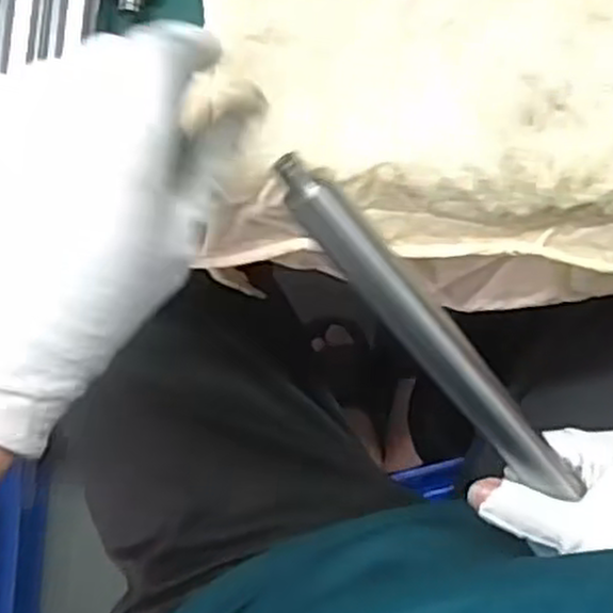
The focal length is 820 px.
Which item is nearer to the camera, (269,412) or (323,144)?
(323,144)

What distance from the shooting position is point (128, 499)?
0.476 meters

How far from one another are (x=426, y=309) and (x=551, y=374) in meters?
0.261

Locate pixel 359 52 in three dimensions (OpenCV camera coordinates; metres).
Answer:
(0.022, -0.101, 0.326)

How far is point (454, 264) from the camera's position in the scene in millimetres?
370

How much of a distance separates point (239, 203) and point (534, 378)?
0.272m

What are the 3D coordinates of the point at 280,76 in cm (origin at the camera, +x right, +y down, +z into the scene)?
(-0.9, -8.9, 32.1)

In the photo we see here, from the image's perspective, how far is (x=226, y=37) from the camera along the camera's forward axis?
31.9 centimetres

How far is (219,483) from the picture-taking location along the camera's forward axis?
18.44 inches

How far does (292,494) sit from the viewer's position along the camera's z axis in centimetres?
47.2

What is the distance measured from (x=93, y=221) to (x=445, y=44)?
171 mm

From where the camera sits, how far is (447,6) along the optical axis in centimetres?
32.4

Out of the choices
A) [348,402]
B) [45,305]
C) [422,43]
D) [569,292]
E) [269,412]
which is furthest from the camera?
[348,402]

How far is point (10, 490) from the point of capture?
944 millimetres

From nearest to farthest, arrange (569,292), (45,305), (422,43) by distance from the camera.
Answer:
(45,305)
(422,43)
(569,292)

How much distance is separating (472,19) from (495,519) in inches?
8.12

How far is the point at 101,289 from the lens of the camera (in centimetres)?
23.3

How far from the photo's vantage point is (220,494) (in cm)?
46.7

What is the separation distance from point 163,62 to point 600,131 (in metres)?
0.173

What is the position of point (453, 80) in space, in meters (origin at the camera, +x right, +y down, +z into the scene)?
(0.060, -0.091, 0.324)

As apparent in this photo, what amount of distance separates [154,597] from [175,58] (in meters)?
0.318

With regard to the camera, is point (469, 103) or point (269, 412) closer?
point (469, 103)
